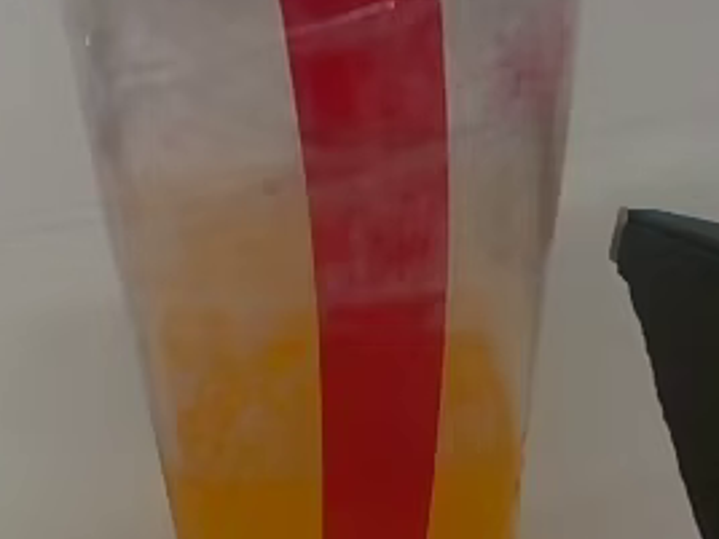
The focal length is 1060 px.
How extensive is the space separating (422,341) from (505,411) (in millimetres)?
16

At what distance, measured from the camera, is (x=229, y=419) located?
0.378ft

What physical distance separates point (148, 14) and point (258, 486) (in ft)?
0.186

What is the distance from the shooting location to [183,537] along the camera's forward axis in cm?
13.3

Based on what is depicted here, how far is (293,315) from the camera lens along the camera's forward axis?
0.351 feet

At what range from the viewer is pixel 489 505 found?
12.9 cm

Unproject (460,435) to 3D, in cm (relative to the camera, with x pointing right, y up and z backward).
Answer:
(1.0, -1.8, -12.1)

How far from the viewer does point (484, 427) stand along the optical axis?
0.399ft

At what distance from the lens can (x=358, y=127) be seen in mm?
96

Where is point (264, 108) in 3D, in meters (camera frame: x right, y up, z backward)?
(-0.008, 0.014, -0.094)

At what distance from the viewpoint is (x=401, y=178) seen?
0.099 metres

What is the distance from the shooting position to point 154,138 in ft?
0.316

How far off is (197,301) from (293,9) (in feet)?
0.108

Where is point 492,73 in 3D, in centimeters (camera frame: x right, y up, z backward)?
(1.2, 1.8, -10.0)

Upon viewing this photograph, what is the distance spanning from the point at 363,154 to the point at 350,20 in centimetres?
1.3

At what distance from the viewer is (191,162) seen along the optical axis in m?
0.097
